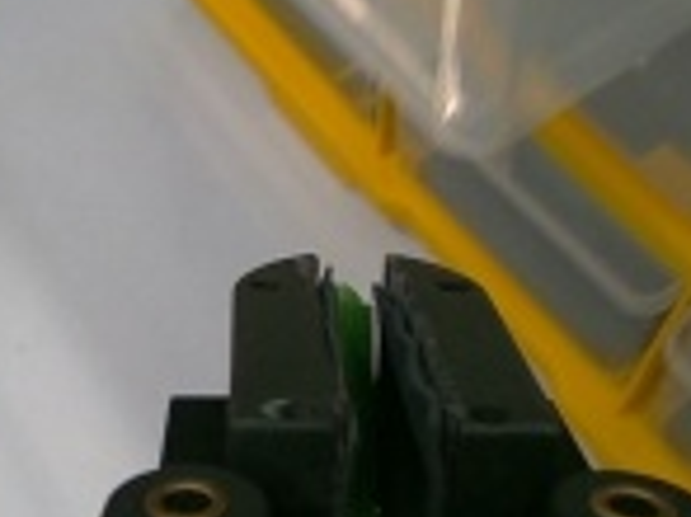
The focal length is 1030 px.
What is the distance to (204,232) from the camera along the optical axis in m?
0.388

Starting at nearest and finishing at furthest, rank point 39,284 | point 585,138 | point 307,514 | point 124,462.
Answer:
1. point 307,514
2. point 585,138
3. point 124,462
4. point 39,284

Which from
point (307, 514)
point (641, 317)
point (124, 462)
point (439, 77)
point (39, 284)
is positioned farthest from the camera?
point (39, 284)

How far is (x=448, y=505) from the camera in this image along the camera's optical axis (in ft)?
0.250

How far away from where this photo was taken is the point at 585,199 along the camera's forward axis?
0.267 meters

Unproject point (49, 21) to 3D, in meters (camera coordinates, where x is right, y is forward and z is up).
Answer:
(-0.132, 0.443, 0.105)

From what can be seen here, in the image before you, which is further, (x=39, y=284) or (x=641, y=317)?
(x=39, y=284)

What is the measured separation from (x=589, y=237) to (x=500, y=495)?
201 mm

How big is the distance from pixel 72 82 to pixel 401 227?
15.6cm

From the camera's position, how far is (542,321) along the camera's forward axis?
0.342 meters

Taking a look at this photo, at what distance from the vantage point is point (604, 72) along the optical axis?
0.140 meters

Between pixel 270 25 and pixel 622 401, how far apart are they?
0.647 feet

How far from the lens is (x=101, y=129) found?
41.4cm

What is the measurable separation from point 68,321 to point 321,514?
0.311 m

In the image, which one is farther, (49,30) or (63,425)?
(49,30)

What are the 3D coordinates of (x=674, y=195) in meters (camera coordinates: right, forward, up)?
(0.075, 0.244, 0.015)

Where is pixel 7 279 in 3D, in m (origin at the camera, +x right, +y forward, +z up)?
(-0.129, 0.380, -0.008)

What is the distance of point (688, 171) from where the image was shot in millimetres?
234

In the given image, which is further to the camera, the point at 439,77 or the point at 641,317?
the point at 641,317

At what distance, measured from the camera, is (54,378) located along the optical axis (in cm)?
35.9

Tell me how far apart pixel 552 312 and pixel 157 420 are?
138 millimetres

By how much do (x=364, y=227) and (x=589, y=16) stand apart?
0.262 metres

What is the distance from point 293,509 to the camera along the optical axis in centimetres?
7.6
